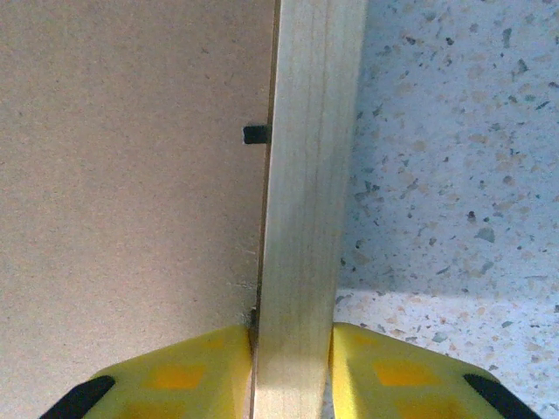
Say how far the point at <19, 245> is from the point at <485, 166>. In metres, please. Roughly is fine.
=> 0.15 m.
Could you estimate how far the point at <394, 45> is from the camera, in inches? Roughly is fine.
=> 4 in.
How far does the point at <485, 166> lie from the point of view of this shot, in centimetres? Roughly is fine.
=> 10 cm.
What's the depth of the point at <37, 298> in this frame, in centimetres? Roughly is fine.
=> 12 cm.
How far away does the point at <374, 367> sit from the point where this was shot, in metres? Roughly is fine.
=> 0.07 m.
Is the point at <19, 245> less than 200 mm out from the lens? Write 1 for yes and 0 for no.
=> 1
